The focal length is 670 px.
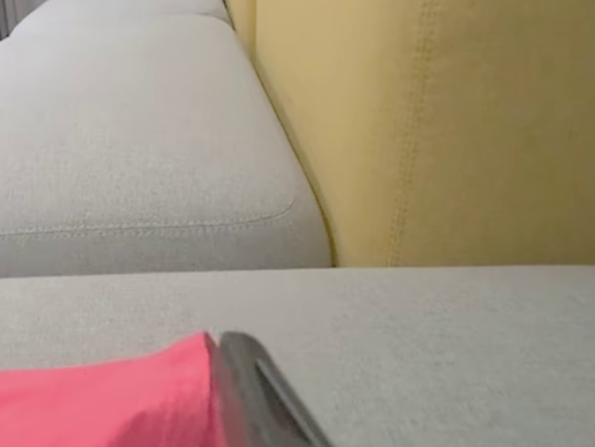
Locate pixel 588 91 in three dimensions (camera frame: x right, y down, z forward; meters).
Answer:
(0.184, -0.085, 0.534)

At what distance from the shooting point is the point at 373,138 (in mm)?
594

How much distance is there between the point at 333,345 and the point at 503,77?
0.256m

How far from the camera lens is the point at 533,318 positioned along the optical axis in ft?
1.331

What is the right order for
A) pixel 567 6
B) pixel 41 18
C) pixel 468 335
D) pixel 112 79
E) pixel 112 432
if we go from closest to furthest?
1. pixel 112 432
2. pixel 468 335
3. pixel 567 6
4. pixel 112 79
5. pixel 41 18

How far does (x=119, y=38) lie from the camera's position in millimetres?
1248

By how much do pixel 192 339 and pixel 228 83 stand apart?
28.93 inches

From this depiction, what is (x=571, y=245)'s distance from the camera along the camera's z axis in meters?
0.582

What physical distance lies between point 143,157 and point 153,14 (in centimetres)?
96.6

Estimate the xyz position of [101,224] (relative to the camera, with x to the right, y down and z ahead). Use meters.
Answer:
(-0.172, -0.002, 0.592)

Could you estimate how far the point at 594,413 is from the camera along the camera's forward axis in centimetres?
32.9

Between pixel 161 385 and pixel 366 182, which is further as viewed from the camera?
pixel 366 182

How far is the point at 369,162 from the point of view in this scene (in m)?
0.601

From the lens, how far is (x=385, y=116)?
0.572 meters

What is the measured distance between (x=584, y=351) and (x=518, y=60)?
8.86 inches

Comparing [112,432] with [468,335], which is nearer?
[112,432]

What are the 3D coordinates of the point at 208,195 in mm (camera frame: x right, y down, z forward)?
(-81, -28, 636)

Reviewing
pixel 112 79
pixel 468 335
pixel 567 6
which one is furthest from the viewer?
pixel 112 79

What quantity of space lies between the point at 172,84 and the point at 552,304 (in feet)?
2.107

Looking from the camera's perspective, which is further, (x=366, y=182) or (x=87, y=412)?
(x=366, y=182)

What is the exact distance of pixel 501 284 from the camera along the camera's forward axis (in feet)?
1.483

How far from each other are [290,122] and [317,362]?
2.061 feet

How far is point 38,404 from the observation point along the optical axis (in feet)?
0.896
